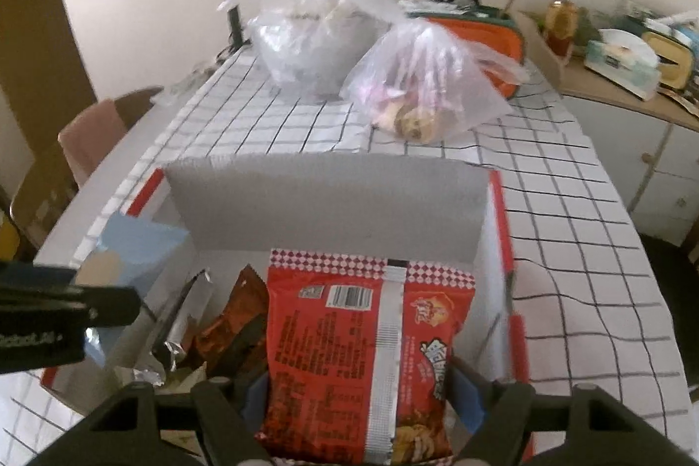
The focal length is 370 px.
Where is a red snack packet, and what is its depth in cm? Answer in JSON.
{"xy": [362, 332], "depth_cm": 12.5}
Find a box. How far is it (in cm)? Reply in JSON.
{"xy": [338, 203], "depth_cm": 28.1}
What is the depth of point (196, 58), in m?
0.776
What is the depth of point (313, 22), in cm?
42.2
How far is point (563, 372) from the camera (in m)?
0.248
